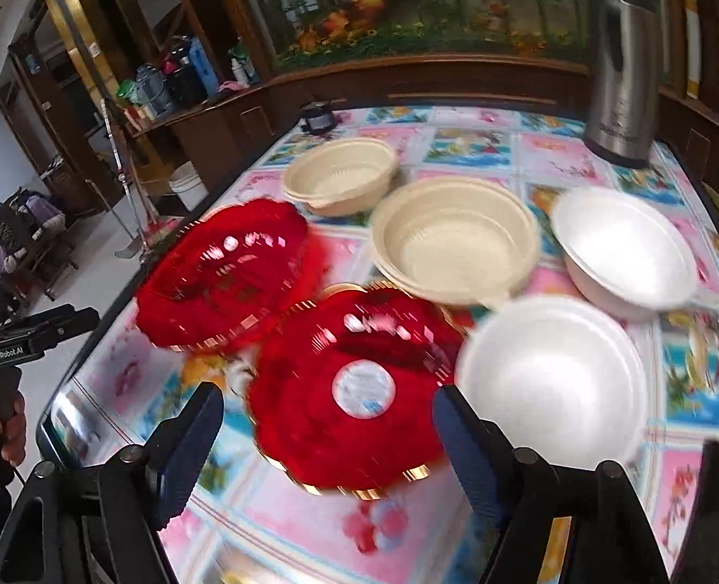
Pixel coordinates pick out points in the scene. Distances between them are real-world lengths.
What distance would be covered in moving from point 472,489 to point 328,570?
6.96 inches

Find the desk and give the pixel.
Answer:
(601,163)

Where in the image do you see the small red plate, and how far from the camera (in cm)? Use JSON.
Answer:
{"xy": [353, 389], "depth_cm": 23.8}

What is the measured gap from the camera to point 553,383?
216 mm

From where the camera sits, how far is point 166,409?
0.268m

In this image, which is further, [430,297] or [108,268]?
[108,268]

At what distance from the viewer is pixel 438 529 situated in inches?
7.19

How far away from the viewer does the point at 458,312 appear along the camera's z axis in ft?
0.887

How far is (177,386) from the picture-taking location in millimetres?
284

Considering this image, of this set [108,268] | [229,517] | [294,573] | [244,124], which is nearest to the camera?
[294,573]

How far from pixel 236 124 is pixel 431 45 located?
963 mm

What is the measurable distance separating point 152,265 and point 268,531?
1.285 ft

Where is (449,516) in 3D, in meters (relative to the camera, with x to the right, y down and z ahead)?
(0.068, 0.156, 0.187)

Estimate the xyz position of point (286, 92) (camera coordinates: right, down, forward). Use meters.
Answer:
(-0.314, -0.917, 1.298)

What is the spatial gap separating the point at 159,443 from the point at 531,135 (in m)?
0.618

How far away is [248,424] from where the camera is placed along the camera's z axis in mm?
253

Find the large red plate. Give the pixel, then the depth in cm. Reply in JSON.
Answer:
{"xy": [224, 276], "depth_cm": 36.4}

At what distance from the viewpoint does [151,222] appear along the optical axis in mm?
2108

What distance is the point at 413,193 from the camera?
31.6 centimetres

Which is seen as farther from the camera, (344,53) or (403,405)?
(344,53)
